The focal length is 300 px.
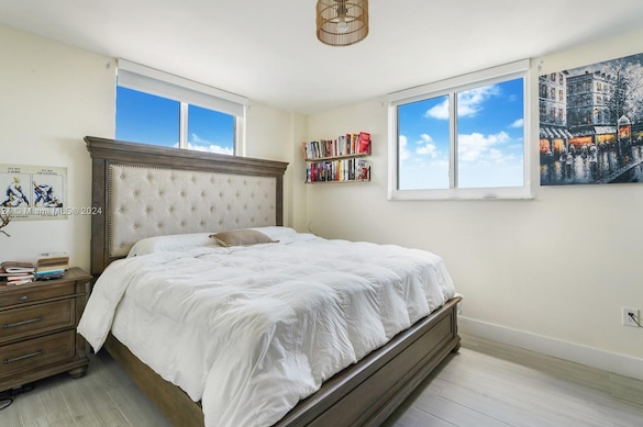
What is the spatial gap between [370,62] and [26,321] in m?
2.96

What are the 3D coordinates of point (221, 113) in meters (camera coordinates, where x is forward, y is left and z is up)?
(3.25, 1.11, 1.10)

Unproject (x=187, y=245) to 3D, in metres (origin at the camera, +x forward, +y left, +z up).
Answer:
(2.40, 1.09, -0.26)

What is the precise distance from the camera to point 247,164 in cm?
325

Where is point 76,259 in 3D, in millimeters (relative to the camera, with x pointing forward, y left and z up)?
(2211, 1857, -348)

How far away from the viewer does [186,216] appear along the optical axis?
2750mm

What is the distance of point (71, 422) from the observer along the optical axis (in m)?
1.49

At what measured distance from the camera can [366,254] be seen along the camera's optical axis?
2.19m

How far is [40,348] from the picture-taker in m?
1.74

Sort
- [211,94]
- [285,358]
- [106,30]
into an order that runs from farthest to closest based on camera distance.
[211,94]
[106,30]
[285,358]

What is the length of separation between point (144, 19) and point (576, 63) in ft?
10.1

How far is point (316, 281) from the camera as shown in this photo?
4.74ft

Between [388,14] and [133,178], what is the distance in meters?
2.24

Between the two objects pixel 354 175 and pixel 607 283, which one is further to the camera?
pixel 354 175

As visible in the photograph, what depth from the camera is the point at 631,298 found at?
2.12 metres

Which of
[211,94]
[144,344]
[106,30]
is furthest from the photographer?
[211,94]

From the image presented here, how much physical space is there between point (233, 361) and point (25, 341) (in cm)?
161

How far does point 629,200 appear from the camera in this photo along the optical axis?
2114 millimetres

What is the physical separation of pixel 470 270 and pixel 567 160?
1143 millimetres

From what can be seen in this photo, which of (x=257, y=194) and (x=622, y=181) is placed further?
(x=257, y=194)

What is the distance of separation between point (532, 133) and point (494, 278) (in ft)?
4.10

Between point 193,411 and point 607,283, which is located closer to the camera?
point 193,411

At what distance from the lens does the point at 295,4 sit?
5.80ft
